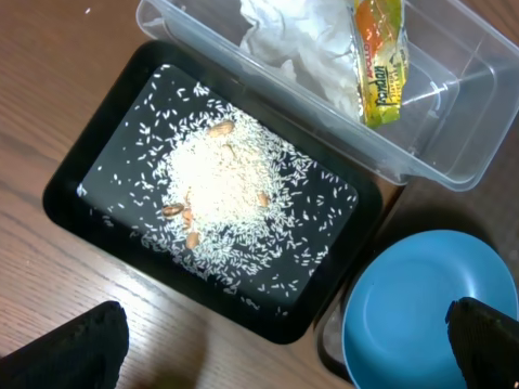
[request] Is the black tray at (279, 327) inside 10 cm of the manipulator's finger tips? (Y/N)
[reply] N
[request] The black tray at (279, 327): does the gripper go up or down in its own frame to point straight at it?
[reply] down
